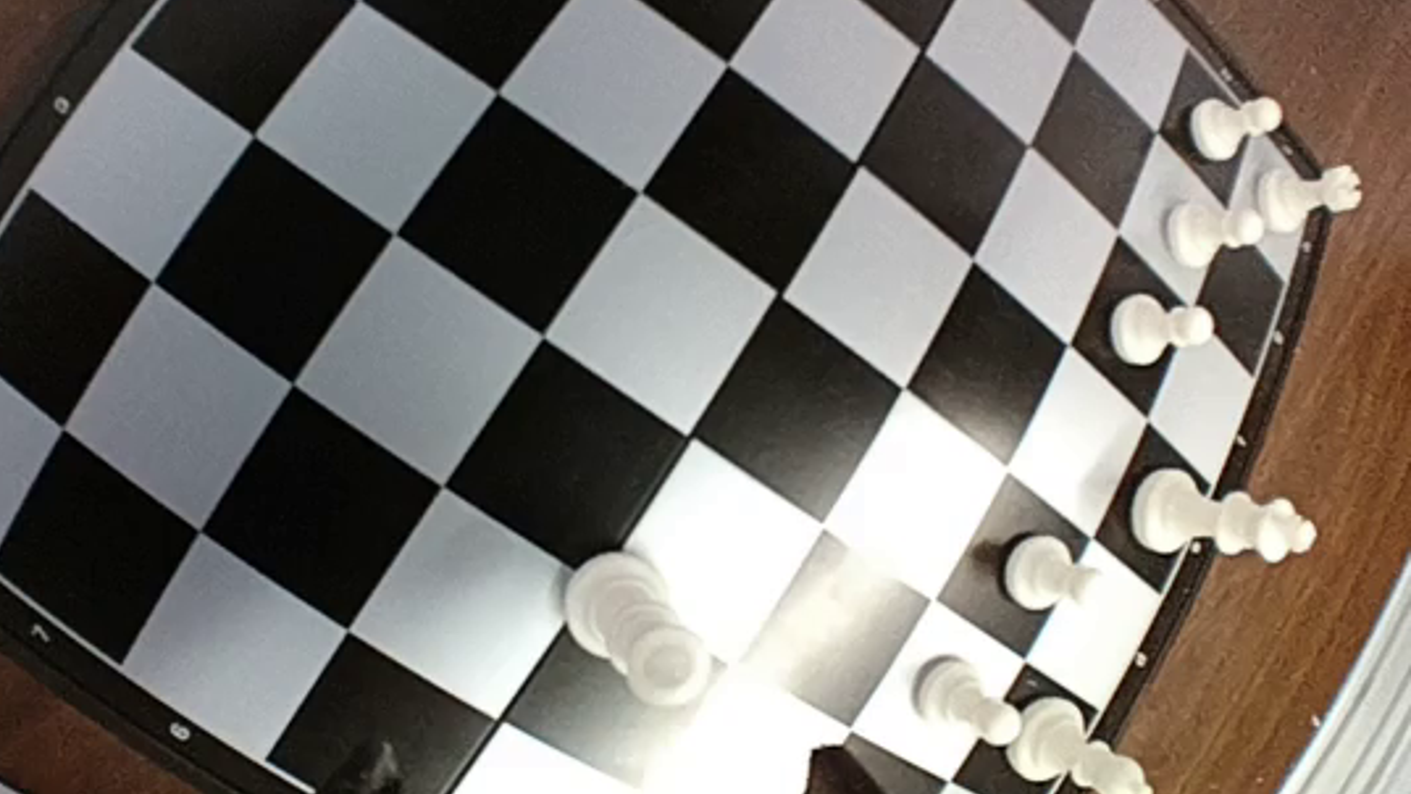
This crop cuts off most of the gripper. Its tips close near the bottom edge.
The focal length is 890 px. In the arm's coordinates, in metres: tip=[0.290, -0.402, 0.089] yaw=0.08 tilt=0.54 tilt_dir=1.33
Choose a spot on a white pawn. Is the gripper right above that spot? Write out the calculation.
White pawn: pixel (626, 621)
Going straight down, the gripper lands at: (540, 652)
Error right in the picture ≈ 0.010 m
Error up in the picture ≈ 0.012 m
Picture right, in the arm's axes = (cos(yaw), sin(yaw)) = (cos(0.08), sin(0.08)) = (0.997, 0.080)
Picture up, in the arm's axes = (-sin(yaw), cos(yaw)) = (-0.080, 0.997)
Move = error right × picture right + error up × picture up = 0.010 × (0.997, 0.080) + 0.012 × (-0.080, 0.997) = (0.009, 0.013) m
Target = tip + move = (0.290, -0.402) + (0.009, 0.013) = (0.299, -0.389) m
Distance to move = √(0.009² + 0.013²) = 0.016 m
Lined up (within 0.02 m)? 0.016 < 0.02, so yes
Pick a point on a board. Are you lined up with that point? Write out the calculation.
Board: pixel (631, 135)
Going straight down, the gripper lands at: (540, 652)
Error right in the picture ≈ 0.016 m
Error up in the picture ≈ 0.095 m
Picture right, in the arm's axes = (cos(yaw), sin(yaw)) = (cos(0.08), sin(0.08)) = (0.997, 0.080)
Picture up, in the arm's axes = (-sin(yaw), cos(yaw)) = (-0.080, 0.997)
Move = error right × picture right + error up × picture up = 0.016 × (0.997, 0.080) + 0.095 × (-0.080, 0.997) = (0.008, 0.096) m
Target = tip + move = (0.290, -0.402) + (0.008, 0.096) = (0.298, -0.306) m
Distance to move = √(0.008² + 0.096²) = 0.096 m
Lined up (within 0.02 m)? 0.096 ≥ 0.02, so no
